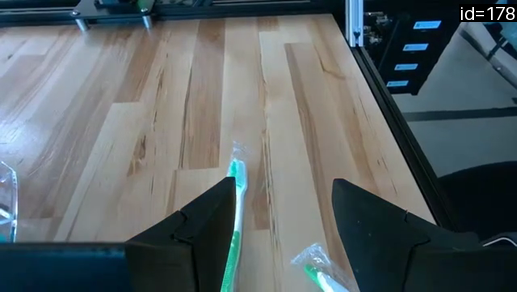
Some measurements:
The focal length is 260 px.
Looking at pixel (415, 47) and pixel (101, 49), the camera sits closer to pixel (101, 49).
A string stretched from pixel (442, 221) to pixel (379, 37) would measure 37.8 cm.
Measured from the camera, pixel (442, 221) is 21.5 cm away.
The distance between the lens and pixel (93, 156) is 26.2 cm.
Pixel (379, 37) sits 47.7 cm from the camera.
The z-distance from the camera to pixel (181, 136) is 27.8 cm.
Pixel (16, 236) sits 21.2 cm from the camera.
